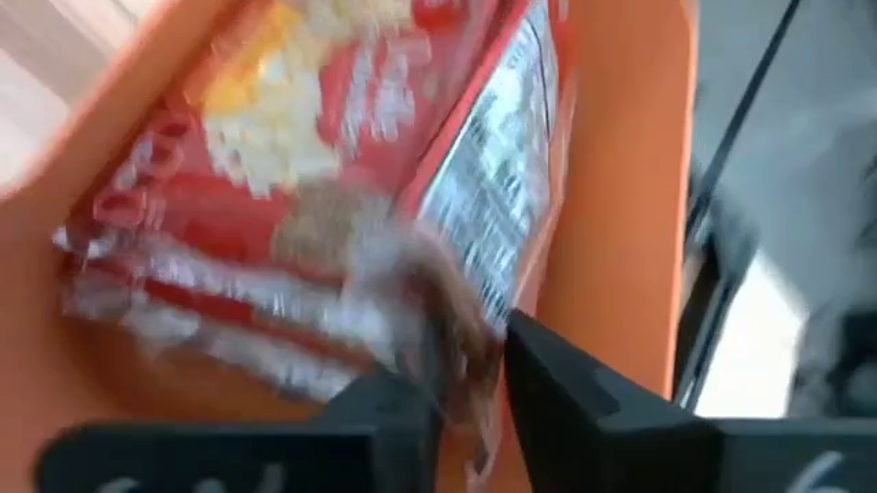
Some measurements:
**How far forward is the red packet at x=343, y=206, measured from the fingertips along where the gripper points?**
Approximately 1.6 inches.

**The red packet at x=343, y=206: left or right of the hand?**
Left.

